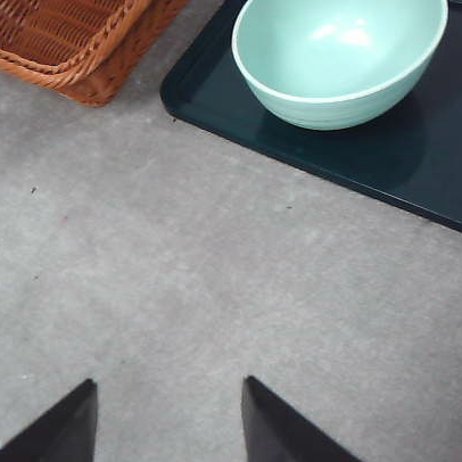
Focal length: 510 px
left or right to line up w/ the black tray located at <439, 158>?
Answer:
That's right.
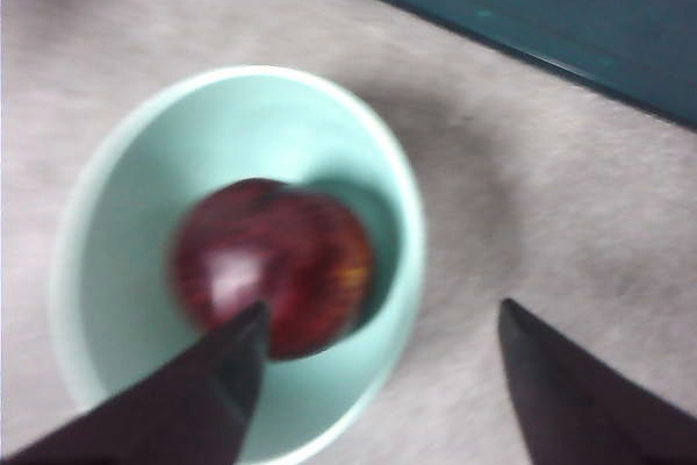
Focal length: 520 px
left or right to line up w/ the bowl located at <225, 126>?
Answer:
That's left.
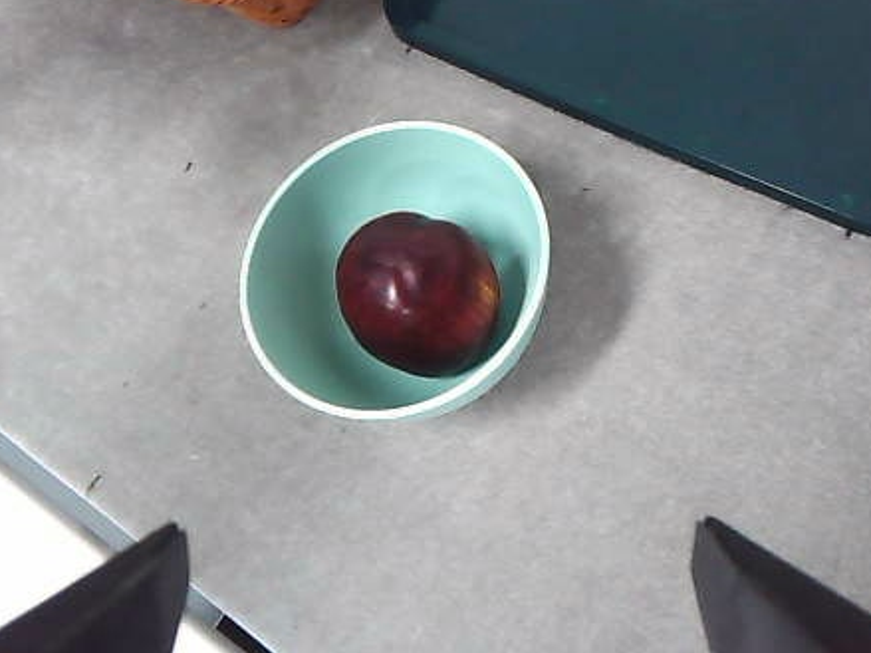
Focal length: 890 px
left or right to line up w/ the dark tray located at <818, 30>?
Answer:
That's right.
